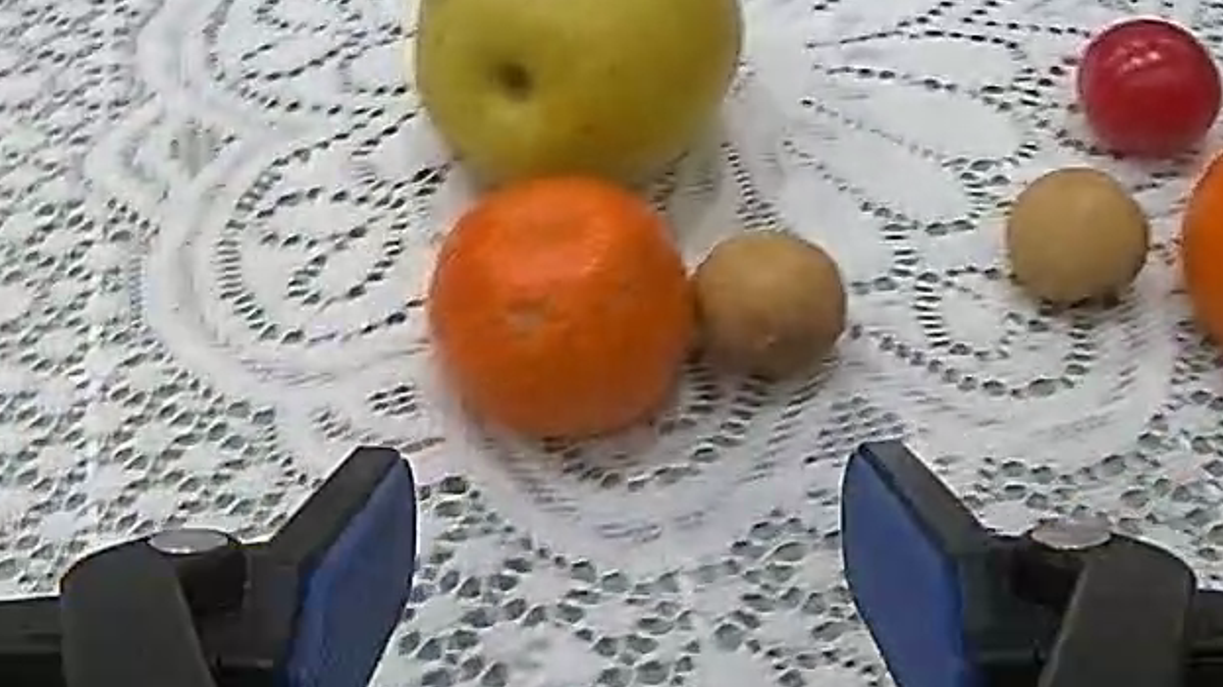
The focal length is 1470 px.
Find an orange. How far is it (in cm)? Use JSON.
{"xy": [558, 303], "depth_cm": 22.8}
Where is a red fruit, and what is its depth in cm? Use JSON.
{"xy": [1147, 89], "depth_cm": 29.2}
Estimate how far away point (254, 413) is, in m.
0.249
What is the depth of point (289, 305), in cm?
26.9
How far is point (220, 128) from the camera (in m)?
0.308
